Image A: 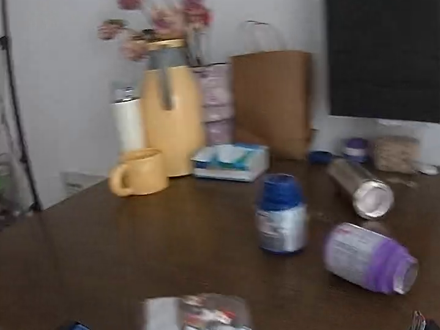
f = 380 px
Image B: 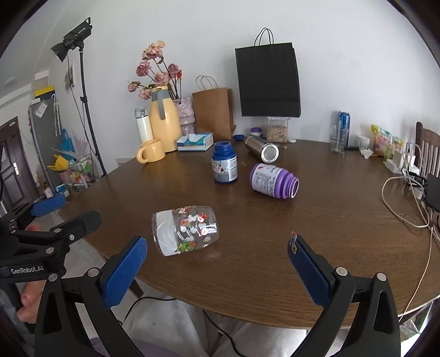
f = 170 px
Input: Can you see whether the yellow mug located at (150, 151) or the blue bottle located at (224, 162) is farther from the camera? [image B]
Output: yellow mug
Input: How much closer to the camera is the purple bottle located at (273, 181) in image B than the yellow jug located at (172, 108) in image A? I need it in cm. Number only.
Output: 44.9
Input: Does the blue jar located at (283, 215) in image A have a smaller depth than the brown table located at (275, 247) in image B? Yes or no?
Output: No.
